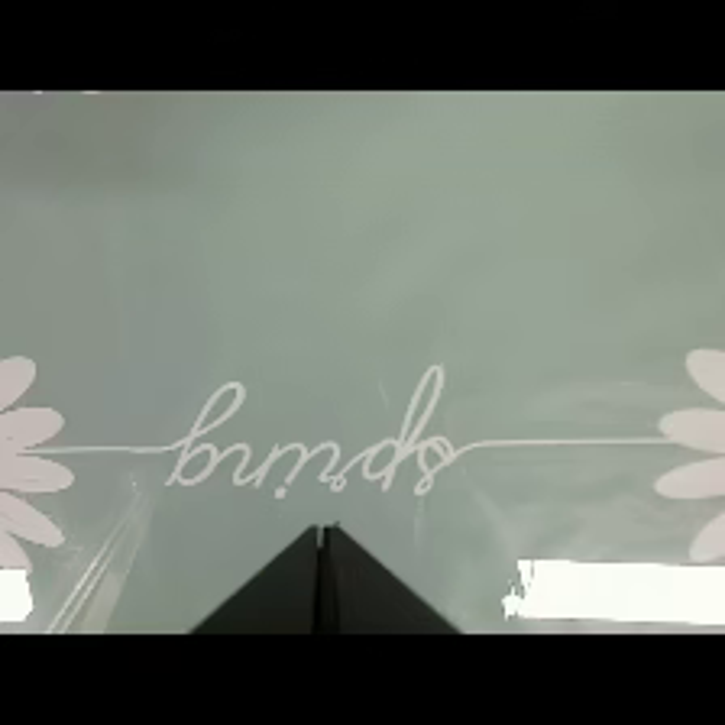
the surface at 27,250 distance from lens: 249 millimetres
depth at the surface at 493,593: 282 millimetres
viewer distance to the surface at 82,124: 233 millimetres
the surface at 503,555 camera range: 276 millimetres
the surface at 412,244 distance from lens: 240 millimetres
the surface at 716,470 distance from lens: 261 millimetres
